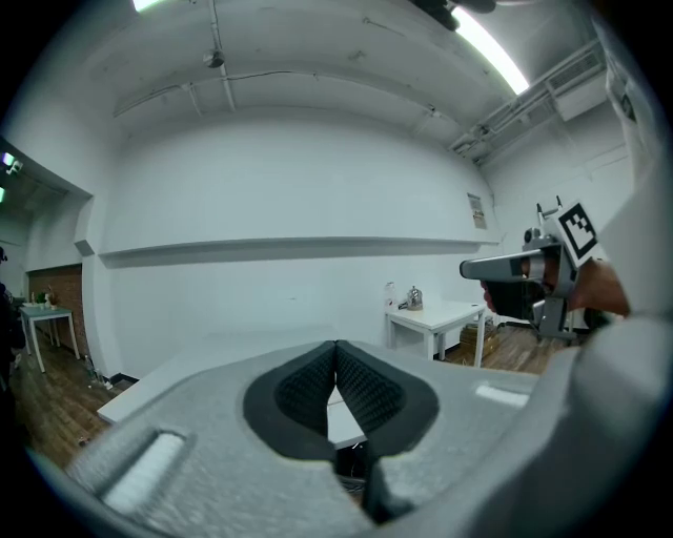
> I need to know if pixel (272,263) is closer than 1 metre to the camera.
No
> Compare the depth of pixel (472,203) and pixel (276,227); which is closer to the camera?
Pixel (276,227)
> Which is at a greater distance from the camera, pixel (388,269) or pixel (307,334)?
Pixel (388,269)
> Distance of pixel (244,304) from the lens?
Around 1.22 metres
